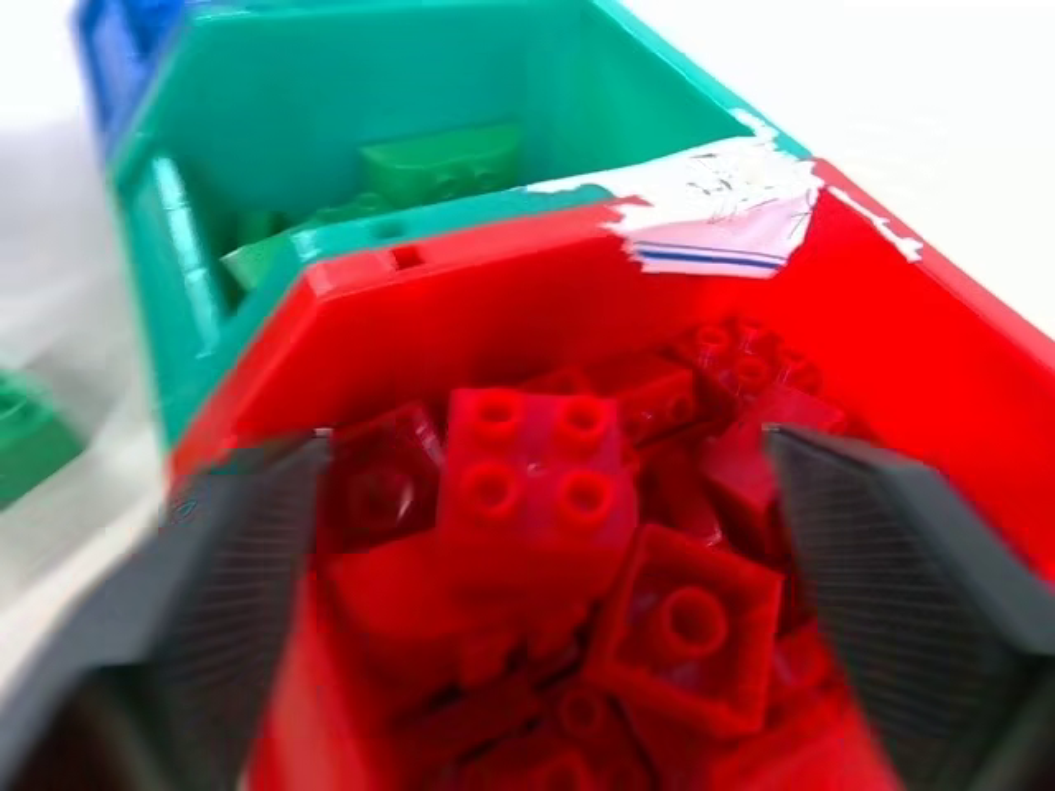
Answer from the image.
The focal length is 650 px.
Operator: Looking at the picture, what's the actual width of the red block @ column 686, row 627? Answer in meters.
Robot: 0.03 m, roughly.
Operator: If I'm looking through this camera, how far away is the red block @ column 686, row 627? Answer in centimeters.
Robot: Somewhere near 12 cm.
